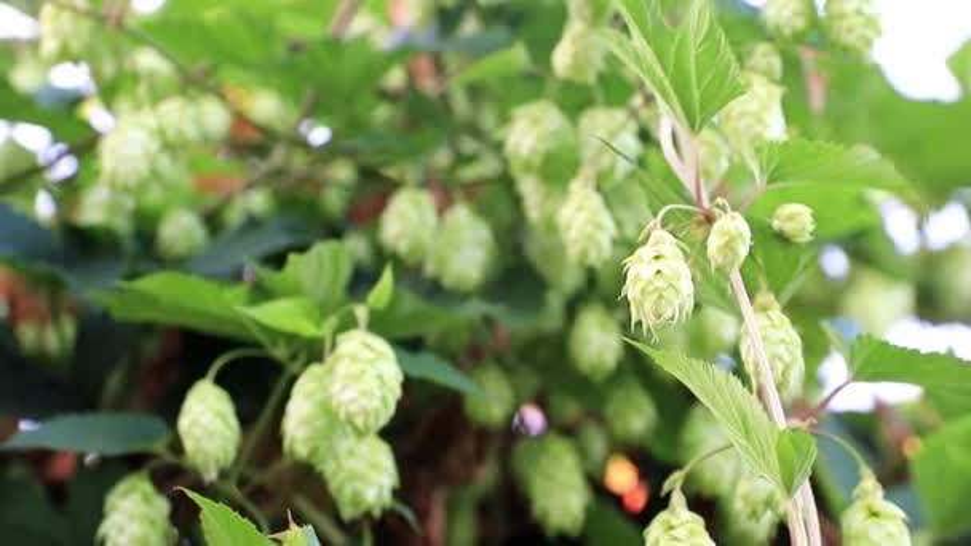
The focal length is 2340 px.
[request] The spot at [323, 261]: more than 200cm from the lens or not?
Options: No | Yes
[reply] No
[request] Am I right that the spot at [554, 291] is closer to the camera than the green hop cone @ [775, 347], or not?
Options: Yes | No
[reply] No
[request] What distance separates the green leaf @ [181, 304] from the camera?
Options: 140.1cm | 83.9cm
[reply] 83.9cm
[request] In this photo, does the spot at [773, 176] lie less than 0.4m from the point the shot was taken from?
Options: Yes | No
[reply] No
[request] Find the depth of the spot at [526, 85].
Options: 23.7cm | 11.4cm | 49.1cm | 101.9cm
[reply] 101.9cm
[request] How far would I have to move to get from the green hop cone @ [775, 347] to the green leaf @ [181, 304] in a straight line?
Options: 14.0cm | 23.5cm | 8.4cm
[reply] 23.5cm
